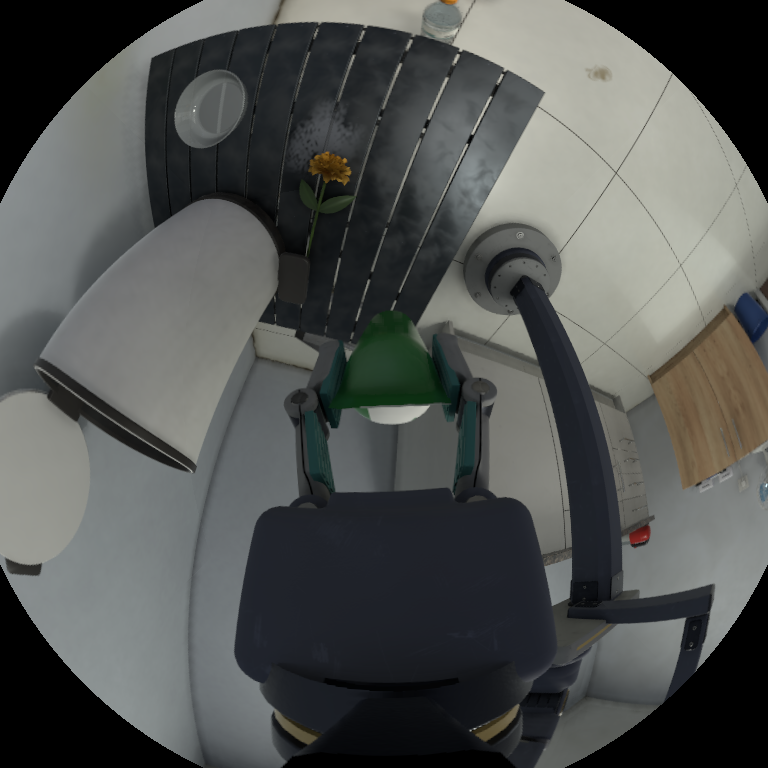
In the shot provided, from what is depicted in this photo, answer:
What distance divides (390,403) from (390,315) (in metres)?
0.11

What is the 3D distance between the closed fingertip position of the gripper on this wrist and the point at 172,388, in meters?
0.20

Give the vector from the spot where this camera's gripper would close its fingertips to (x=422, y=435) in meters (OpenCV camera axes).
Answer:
(0.149, 0.212, 0.853)

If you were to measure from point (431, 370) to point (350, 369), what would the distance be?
0.04 meters

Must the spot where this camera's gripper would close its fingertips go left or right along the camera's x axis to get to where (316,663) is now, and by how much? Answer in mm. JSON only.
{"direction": "left", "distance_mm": 16}

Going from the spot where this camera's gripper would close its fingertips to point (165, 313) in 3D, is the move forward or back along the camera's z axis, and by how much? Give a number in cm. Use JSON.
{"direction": "forward", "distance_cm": 3.3}

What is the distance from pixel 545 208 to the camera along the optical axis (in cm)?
54.5

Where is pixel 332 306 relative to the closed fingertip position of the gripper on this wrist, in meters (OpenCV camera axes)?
(-0.100, -0.137, 0.324)

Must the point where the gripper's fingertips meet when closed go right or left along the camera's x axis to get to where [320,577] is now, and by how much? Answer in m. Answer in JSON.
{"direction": "left", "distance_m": 0.016}

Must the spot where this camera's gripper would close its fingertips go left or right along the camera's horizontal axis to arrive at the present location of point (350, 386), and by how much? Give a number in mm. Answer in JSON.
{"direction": "left", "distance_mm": 19}

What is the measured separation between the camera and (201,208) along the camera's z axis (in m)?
0.23

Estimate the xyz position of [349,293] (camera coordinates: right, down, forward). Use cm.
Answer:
(-6.1, -16.1, 43.3)

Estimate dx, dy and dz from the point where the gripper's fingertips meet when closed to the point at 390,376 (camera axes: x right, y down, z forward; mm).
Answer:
(0, 5, -16)

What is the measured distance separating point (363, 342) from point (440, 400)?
50 mm

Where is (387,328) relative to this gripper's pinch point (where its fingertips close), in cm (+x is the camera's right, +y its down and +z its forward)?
(-0.1, -2.3, 0.8)

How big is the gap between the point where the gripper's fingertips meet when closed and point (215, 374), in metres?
0.22

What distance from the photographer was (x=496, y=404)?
828 millimetres

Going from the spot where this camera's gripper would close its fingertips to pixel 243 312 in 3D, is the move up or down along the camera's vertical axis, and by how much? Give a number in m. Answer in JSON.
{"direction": "up", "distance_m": 0.082}

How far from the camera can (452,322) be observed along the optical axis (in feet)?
3.26

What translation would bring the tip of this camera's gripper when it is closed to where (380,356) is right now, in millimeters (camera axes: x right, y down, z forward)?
(-5, -5, -13)
